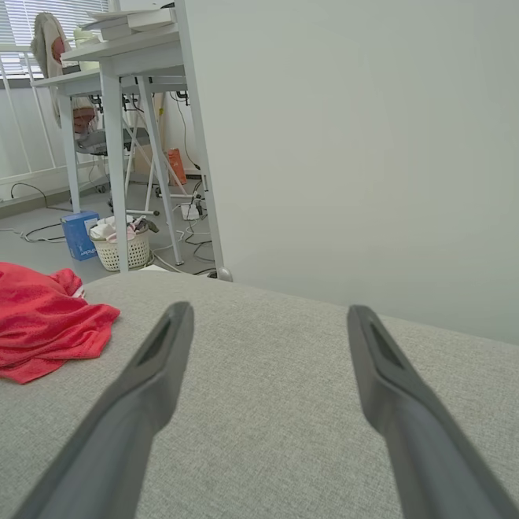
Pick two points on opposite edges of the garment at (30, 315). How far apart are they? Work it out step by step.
Actual span ≈ 11.9 cm
Opposite edges: (11, 263), (52, 372)
Apparent span = √((52 − 11)² + (372 − 263)²) = 116 px
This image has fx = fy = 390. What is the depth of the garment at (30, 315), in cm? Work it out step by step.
Distance from the camera = focal length × actual span / apparent span = 390 × 11.9 / 116 = 40.0 cm
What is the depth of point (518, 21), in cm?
41.4
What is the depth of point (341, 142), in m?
0.60
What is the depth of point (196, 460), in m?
0.26
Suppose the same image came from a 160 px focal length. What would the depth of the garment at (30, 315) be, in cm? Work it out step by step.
Distance from the camera = focal length × actual span / apparent span = 160 × 11.9 / 116 = 16.4 cm
